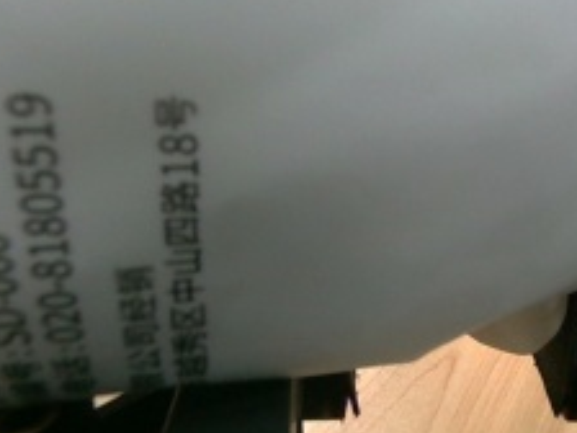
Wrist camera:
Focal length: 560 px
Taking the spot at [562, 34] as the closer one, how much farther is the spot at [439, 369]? 14.5 centimetres
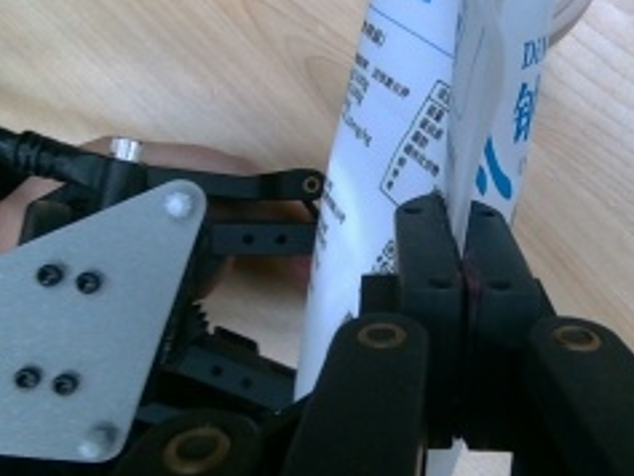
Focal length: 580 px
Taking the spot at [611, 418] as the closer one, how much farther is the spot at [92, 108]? 25.5 centimetres
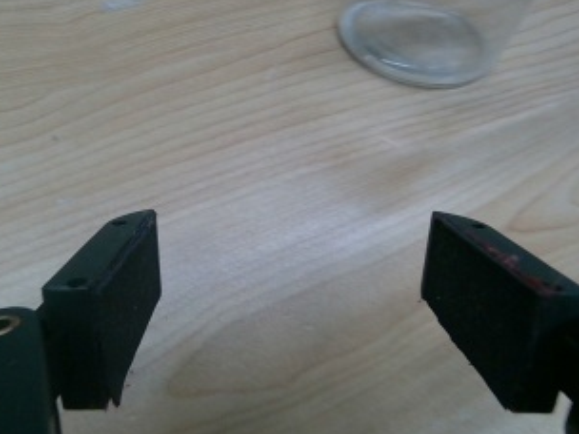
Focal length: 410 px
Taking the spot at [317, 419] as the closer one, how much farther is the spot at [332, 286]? 2.2 centimetres
